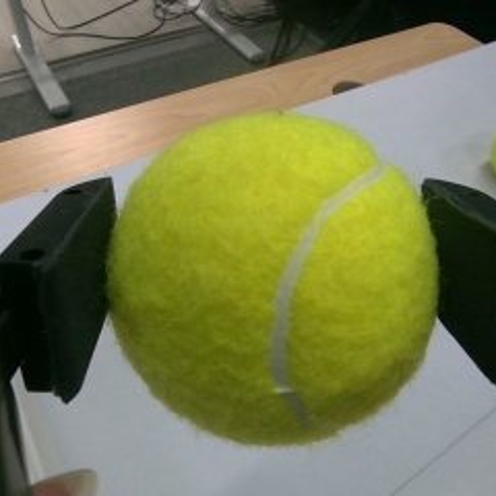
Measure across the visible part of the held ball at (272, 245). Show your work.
Physical size ≈ 5.6 cm
Edges: (272, 112), (272, 445)
Apparent size = 445 - 112 = 333 px
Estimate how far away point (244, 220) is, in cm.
6.1
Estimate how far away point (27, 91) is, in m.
1.58
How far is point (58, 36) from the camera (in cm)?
183.5
